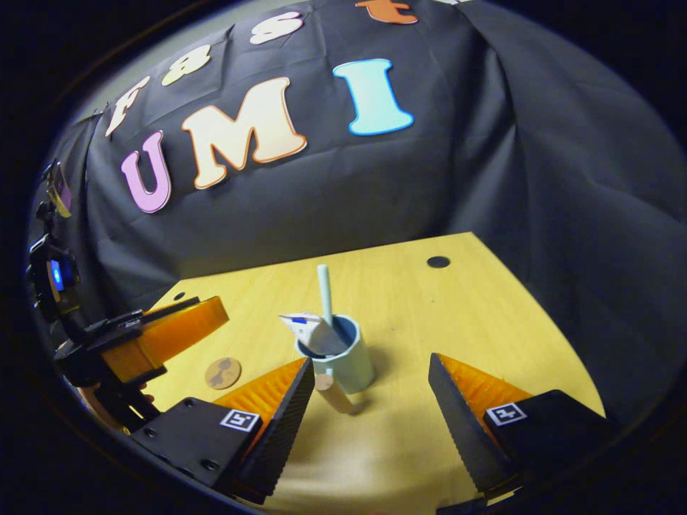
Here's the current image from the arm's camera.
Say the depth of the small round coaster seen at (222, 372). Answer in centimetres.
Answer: 32.4 cm
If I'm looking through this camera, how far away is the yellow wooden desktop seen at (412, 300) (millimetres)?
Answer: 400 mm
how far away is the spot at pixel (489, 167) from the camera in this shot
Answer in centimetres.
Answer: 54.3 cm
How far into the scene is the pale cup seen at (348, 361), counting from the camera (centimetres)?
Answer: 21.8 cm
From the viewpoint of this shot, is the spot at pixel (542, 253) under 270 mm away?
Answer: No
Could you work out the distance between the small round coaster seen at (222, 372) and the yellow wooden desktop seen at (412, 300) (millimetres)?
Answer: 387 mm
